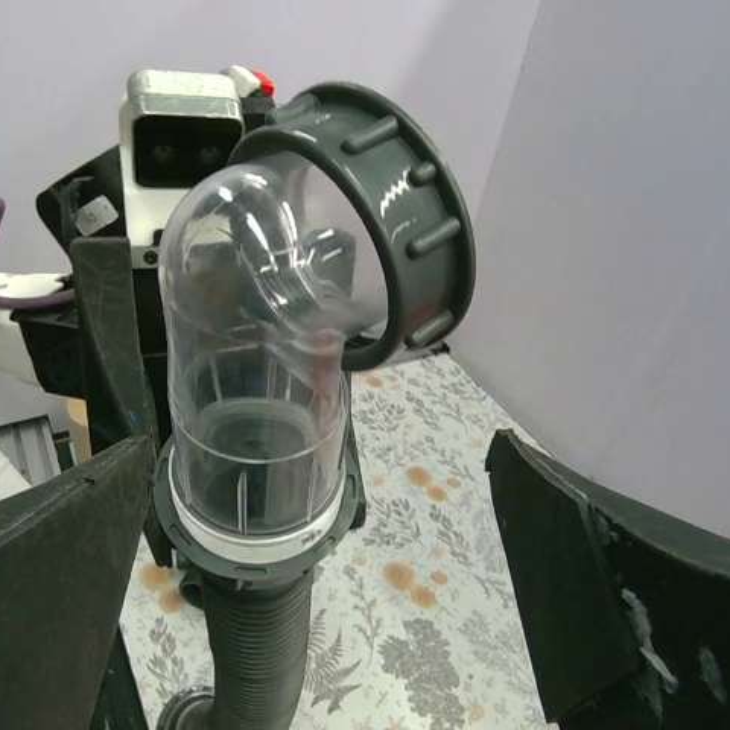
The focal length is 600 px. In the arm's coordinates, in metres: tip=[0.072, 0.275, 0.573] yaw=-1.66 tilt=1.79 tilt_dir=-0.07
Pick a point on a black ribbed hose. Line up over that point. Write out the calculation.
Black ribbed hose: pixel (256, 627)
Where the gripper would land: (320, 448)
Error right in the picture: about -0.012 m
Error up in the picture: about 0.020 m (measured in the arm's xy plane; from this camera angle, the point appears below the landing spot)
Picture right, in the arm's axes = (cos(yaw), sin(yaw)) = (cos(-1.66), sin(-1.66)) = (-0.089, -0.996)
Picture up, in the arm's axes = (-sin(yaw), cos(yaw)) = (0.996, -0.089)
Move = error right * picture right + error up * picture up = -0.012 * (-0.089, -0.996) + 0.020 * (0.996, -0.089) = (0.021, 0.010) m
Goal = tip + move = (0.072, 0.275) + (0.021, 0.010) = (0.093, 0.285) m
Length of the move = sqrt(0.021^2 + 0.010^2) = 0.023 m
Lined up to begin with (within 0.02 m)? 0.023 >= 0.02, so no
